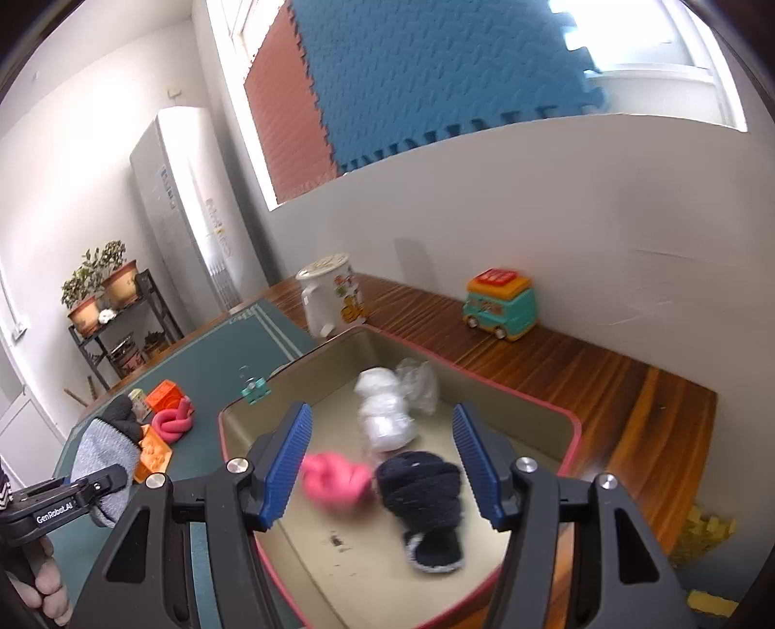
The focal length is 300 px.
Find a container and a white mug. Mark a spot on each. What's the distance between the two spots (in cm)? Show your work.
Container: at (343, 573), depth ≈ 14.5 cm
White mug: at (332, 298), depth ≈ 41.5 cm
Gap across the image ≈ 20.8 cm
Depth gap = 41.5 − 14.5 = 27.0 cm
Straight-line distance = √(gap across the image² + depth gap²) = √(20.8² + 27.0²) = 34.1 cm
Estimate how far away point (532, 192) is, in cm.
24.1
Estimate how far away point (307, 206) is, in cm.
76.0
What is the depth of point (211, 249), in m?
1.219
